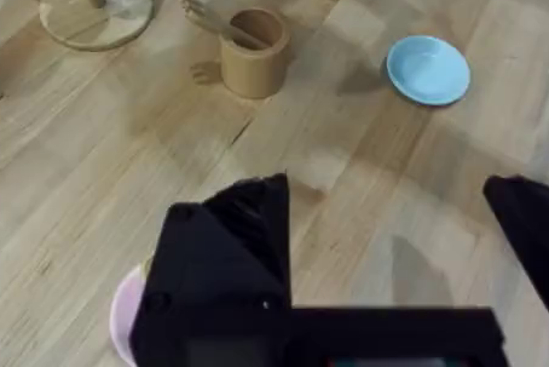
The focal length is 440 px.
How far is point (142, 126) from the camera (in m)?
0.369
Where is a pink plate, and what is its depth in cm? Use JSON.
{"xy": [126, 302], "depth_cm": 29.8}
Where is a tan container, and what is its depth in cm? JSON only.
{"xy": [252, 66], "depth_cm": 35.1}
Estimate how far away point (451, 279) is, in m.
0.335
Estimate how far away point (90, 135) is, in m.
0.361
